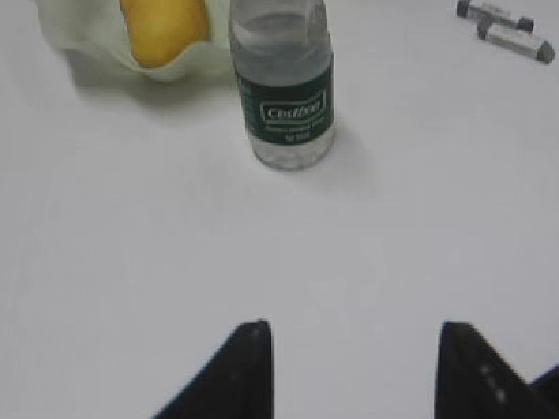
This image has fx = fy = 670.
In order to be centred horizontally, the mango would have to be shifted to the right.
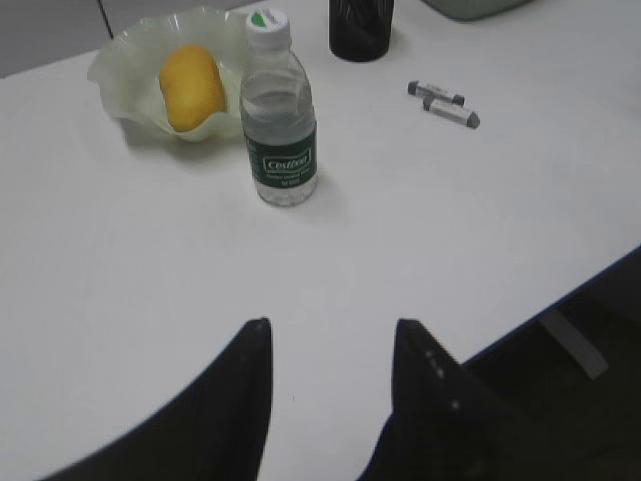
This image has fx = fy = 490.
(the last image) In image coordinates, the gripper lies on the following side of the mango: right.
